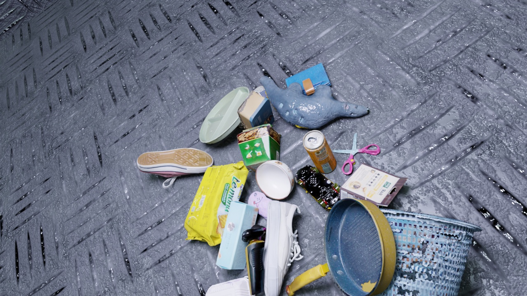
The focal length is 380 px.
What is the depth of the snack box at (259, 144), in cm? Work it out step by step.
Edges: (239, 148), (281, 135)
Real span ≈ 12.8 cm
Span in pixels = √((281 − 239)² + (148 − 135)²) = 44 px
Depth = focal length × real span ÷ span in pixels = 380 × 12.8 ÷ 44 = 110.5 cm
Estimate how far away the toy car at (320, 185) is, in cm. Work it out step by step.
Edges: (300, 168), (336, 201)
Real span ≈ 13.1 cm
Span in pixels = √((336 − 300)² + (201 − 168)²) = 49 px
Depth = focal length × real span ÷ span in pixels = 380 × 13.1 ÷ 49 = 101.6 cm
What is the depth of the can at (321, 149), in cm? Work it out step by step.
Edges: (309, 131), (330, 172)
Real span ≈ 12.3 cm
Span in pixels = √((330 − 309)² + (172 − 131)²) = 46 px
Depth = focal length × real span ÷ span in pixels = 380 × 12.3 ÷ 46 = 101.6 cm
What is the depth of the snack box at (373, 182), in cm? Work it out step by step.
Edges: (340, 197), (406, 178)
Real span ≈ 17.0 cm
Span in pixels = √((406 − 340)² + (197 − 178)²) = 69 px
Depth = focal length × real span ÷ span in pixels = 380 × 17.0 ÷ 69 = 93.6 cm
